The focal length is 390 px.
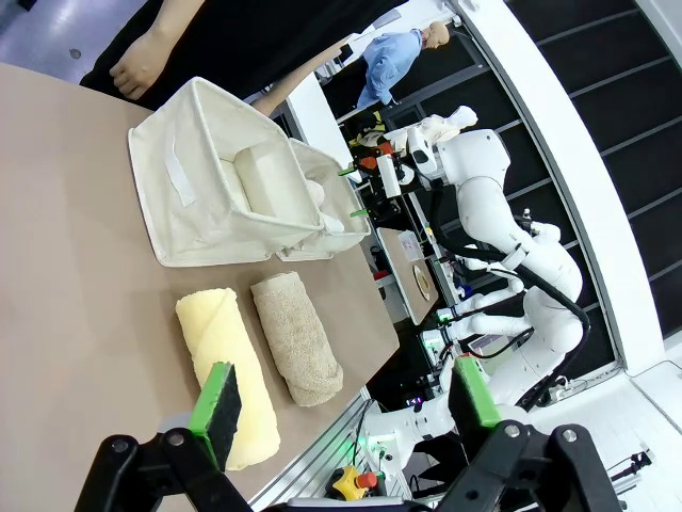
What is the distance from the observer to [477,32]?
142.81 inches

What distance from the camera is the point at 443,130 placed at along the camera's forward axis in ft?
10.11

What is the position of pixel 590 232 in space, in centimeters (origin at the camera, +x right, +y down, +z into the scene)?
(257.6, -30.7, 338.6)

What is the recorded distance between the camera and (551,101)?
3412mm

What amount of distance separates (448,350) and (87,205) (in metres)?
2.18

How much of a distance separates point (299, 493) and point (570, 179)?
12.788 ft

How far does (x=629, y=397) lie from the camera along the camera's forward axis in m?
2.92

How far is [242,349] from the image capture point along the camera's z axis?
1.406 feet

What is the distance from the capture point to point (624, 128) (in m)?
3.10

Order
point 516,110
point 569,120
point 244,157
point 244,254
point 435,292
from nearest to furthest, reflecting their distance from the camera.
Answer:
point 244,254
point 244,157
point 435,292
point 569,120
point 516,110

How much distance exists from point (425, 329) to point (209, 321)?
76.59 inches

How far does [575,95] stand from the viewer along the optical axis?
3.27 m

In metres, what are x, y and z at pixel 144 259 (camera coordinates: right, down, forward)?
(-0.242, -0.003, 0.437)

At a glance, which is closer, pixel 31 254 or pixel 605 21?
pixel 31 254

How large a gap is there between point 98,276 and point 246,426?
230mm

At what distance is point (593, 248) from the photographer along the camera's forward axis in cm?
338.7

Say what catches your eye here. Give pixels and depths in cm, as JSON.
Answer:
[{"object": "pale yellow towel", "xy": [226, 333], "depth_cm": 42.3}, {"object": "beige towel", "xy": [297, 337], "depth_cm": 56.7}]

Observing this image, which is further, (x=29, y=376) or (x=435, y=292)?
(x=435, y=292)
